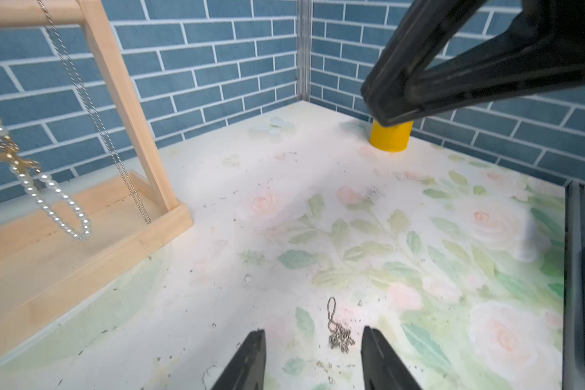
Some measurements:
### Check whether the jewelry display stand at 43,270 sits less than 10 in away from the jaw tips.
Nope

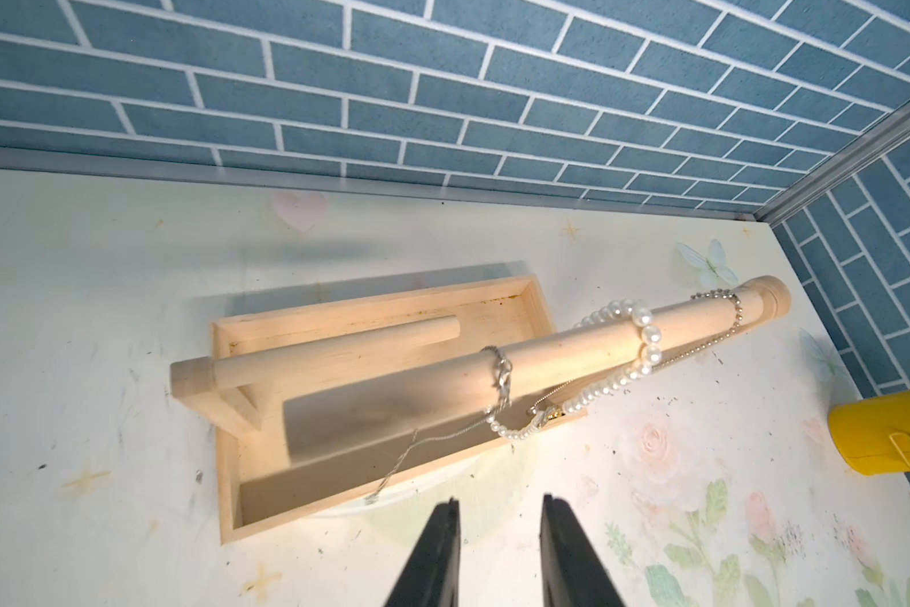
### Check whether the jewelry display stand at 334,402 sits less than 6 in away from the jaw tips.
Yep

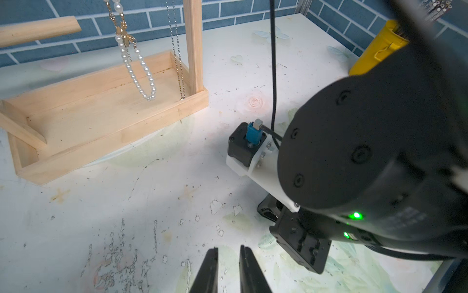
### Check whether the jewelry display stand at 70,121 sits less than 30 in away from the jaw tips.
Yep

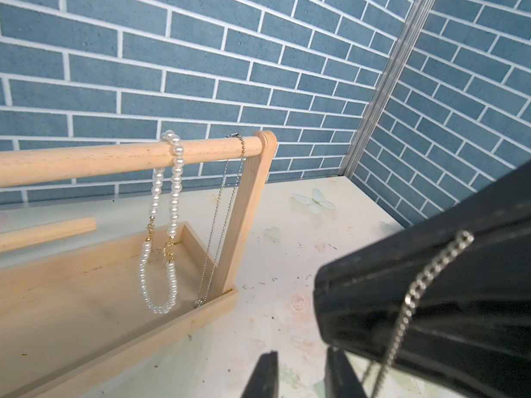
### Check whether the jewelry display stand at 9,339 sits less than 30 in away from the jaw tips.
Yep

